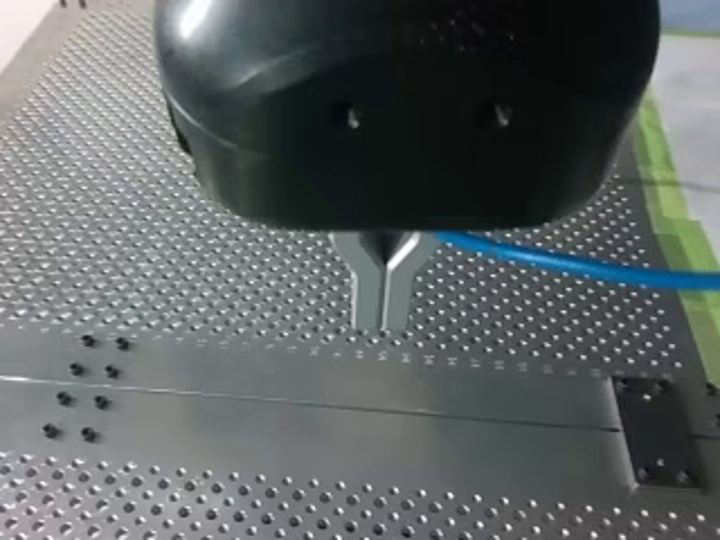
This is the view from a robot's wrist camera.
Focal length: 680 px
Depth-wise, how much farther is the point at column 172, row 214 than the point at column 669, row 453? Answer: About 0.175 metres
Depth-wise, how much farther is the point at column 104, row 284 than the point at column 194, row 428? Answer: About 0.105 metres
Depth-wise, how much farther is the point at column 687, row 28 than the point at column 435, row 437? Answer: About 0.556 metres
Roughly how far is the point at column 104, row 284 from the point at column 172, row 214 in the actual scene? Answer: About 0.111 metres
